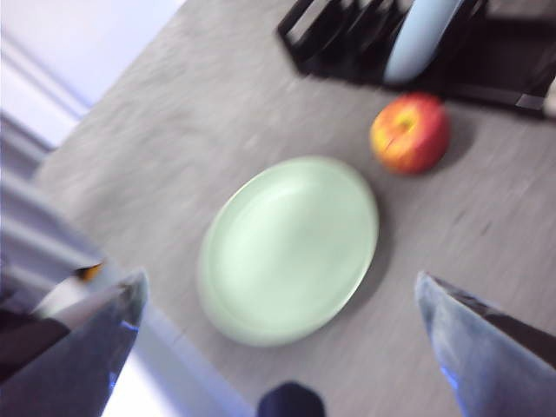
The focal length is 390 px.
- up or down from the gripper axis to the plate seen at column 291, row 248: down
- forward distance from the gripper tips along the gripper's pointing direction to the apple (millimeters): 249
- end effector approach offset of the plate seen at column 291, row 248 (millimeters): 270
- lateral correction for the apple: right
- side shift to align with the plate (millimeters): right by 8
